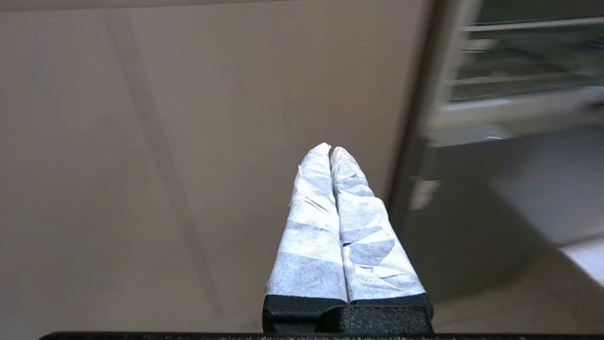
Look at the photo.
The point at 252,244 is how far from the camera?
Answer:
80.5 centimetres
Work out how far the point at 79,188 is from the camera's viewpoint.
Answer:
62.7 centimetres
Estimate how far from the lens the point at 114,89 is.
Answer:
49.5 centimetres
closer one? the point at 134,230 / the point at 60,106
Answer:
The point at 60,106
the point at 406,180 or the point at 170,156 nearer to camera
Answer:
The point at 170,156
